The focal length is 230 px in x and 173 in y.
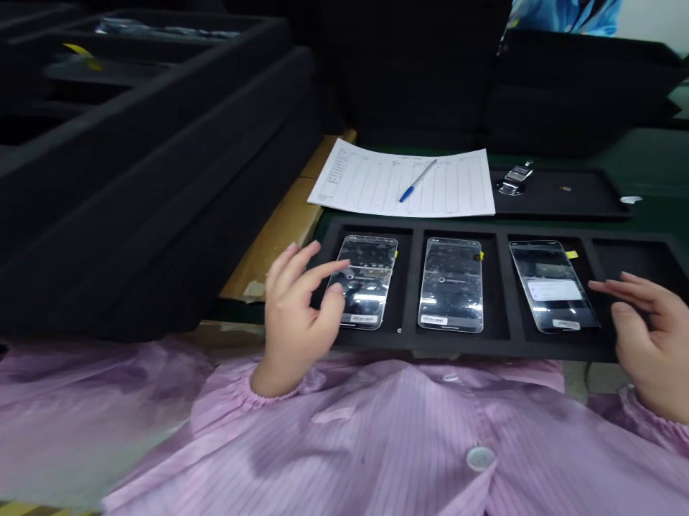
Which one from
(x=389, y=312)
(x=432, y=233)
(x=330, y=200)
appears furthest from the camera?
(x=330, y=200)

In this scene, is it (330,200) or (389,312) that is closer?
(389,312)

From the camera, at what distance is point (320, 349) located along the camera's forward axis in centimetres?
21.0

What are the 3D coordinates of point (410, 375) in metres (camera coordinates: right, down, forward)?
(0.067, 0.159, 0.222)

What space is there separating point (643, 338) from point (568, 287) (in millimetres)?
107

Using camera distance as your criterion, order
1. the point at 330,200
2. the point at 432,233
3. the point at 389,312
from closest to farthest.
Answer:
1. the point at 389,312
2. the point at 432,233
3. the point at 330,200

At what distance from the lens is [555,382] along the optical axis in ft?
1.138

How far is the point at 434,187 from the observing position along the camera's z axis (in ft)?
1.244

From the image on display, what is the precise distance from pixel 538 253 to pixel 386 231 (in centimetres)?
21.9

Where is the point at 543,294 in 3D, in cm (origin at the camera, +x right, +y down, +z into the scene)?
(24.4, 6.1, 23.1)

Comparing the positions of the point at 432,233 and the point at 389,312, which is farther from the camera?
the point at 432,233

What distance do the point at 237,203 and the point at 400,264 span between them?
0.215 metres

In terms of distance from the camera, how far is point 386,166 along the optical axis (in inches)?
17.02

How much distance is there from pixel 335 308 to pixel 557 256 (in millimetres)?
307

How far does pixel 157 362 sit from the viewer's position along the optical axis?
0.470 m

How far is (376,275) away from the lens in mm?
295

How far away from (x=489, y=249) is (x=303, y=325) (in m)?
0.258

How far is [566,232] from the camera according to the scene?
0.257 meters

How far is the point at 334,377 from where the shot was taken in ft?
1.286

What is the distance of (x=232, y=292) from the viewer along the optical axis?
32.5cm

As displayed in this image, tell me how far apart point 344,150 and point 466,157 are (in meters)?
0.235

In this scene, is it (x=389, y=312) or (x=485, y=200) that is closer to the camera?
(x=389, y=312)

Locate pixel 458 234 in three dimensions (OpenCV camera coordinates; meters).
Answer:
(0.164, -0.045, 0.301)
